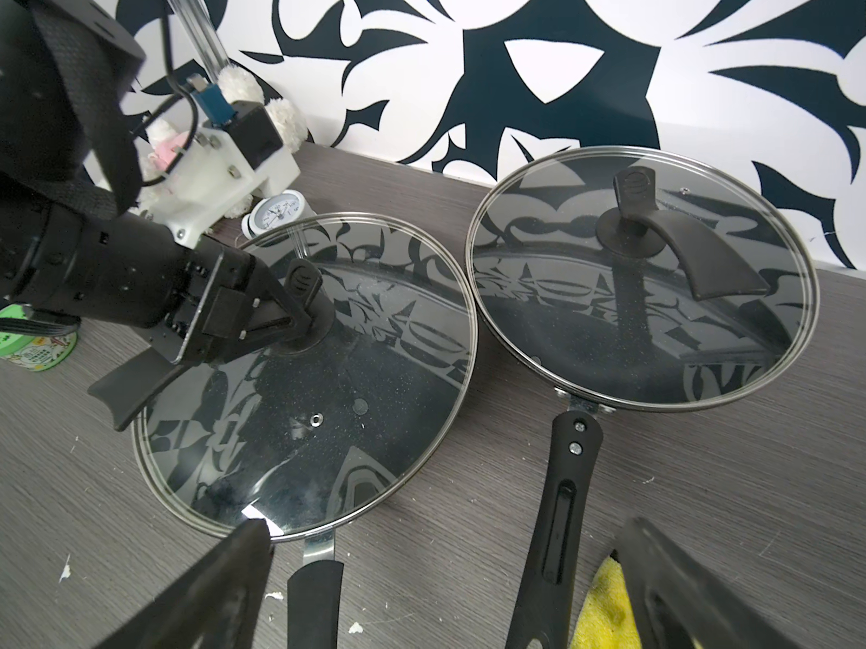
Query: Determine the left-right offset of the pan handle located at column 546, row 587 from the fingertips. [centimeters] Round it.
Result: right 4 cm
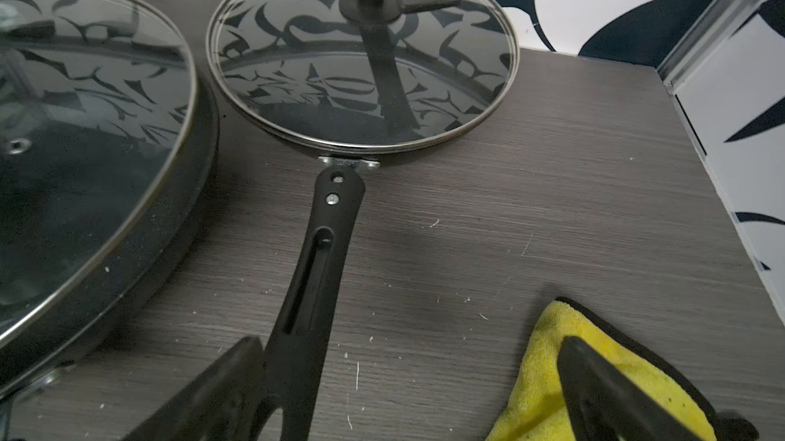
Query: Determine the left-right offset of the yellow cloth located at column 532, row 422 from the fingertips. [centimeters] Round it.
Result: right 7 cm
